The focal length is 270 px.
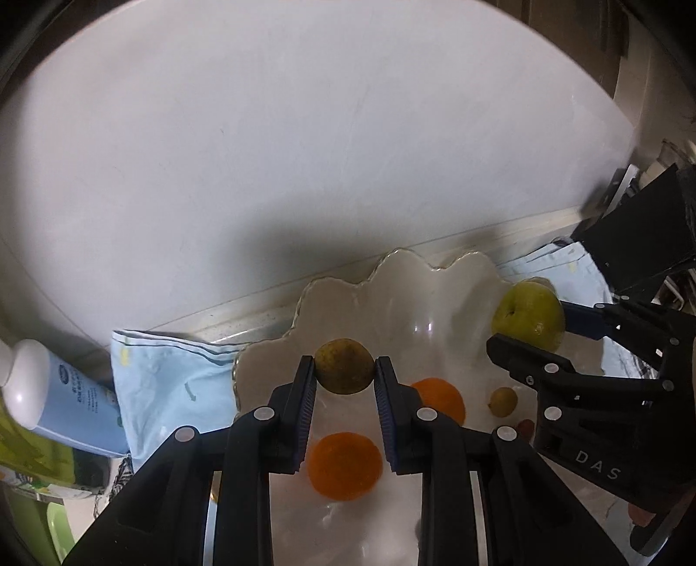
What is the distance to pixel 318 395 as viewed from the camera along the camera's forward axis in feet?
0.535

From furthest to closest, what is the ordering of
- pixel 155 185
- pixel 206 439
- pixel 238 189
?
pixel 238 189 > pixel 155 185 > pixel 206 439

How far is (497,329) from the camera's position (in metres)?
0.137

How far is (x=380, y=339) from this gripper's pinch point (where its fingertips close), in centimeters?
6.1

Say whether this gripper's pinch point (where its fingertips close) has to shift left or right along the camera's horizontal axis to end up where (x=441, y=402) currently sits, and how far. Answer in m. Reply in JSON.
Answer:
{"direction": "right", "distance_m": 0.057}

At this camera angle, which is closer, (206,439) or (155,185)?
(206,439)

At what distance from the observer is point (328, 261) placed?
0.179 metres

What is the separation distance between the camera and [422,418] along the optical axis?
72mm

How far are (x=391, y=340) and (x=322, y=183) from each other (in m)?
0.117

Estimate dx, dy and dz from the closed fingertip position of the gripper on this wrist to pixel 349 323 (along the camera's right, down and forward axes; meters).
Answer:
(0.003, -0.017, 0.044)

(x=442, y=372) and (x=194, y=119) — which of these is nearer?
(x=194, y=119)

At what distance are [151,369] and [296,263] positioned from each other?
12.7 centimetres

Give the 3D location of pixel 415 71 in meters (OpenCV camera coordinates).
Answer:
(0.034, -0.109, 0.092)

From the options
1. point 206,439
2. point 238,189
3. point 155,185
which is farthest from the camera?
point 238,189

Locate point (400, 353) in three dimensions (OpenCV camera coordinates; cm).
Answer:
(4.1, 4.2, 19.1)

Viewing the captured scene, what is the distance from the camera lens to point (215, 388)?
0.588 ft

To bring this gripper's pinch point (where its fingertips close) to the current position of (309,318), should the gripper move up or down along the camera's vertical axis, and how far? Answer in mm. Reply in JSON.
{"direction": "up", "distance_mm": 21}

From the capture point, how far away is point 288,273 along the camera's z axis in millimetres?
173

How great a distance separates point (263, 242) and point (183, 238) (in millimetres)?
46

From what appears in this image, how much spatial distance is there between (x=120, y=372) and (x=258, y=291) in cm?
12.2

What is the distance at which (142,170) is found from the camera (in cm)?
8.2

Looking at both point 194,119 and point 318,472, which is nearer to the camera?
point 194,119

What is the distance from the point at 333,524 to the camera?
12.5cm

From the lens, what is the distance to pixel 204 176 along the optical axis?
10.0 cm

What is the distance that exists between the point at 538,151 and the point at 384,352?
22.1cm

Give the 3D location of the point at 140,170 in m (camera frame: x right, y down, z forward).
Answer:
(-0.089, -0.055, 0.082)

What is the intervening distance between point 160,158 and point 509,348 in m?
0.188
